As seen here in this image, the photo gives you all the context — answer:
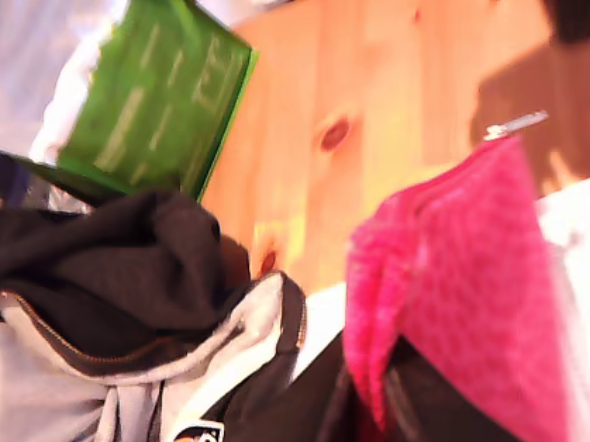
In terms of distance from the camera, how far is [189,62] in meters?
0.510

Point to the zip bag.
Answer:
[463,283]

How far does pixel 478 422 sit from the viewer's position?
88mm

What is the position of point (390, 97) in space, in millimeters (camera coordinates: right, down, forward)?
(71, -92, 467)

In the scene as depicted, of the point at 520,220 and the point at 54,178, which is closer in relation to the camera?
the point at 520,220

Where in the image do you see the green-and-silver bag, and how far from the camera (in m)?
(155, 113), 0.488 m

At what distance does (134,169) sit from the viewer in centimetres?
48.2

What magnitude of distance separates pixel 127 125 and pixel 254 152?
10.3cm

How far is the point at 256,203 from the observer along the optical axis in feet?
1.645

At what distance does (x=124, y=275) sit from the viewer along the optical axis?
436mm

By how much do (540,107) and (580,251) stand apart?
101 mm

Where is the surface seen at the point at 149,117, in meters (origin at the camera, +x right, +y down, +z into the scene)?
(-0.108, -0.078, 0.486)

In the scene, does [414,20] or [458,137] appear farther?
[414,20]

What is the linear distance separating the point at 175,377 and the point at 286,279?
0.336ft

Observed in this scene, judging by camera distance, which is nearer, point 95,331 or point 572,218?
point 572,218

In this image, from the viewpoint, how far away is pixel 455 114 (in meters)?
0.429

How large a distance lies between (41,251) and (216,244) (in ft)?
0.365

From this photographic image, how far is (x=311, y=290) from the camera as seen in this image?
0.441 m

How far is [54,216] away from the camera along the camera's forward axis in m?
0.500
